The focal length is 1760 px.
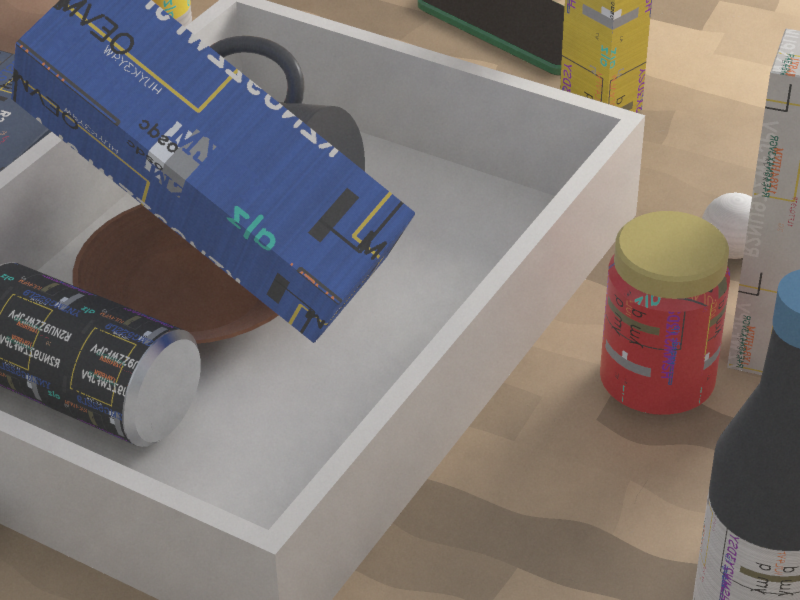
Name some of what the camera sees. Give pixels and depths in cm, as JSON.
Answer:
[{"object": "box", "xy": [209, 154], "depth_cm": 88.9}, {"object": "jar", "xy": [665, 312], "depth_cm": 90.8}]

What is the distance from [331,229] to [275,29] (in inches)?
11.91

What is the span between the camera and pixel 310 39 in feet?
3.750

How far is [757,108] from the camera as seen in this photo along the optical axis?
1.188 metres

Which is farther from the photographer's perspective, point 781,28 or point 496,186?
point 781,28

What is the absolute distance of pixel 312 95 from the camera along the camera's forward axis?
117.2cm

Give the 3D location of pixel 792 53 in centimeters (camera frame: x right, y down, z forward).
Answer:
(19.5, -12.3, 87.4)

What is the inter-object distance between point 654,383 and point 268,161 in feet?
0.781

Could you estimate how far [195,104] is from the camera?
0.896 meters

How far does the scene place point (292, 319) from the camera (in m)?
0.930

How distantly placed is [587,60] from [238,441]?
0.375m

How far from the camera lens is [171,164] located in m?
0.882

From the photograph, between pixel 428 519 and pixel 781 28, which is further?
pixel 781 28

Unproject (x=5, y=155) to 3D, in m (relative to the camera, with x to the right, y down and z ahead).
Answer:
(-0.237, -0.087, 1.054)

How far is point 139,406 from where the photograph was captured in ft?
2.981

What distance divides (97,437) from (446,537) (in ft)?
0.658

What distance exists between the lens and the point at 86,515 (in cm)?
85.7

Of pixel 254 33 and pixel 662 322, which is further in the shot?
pixel 254 33
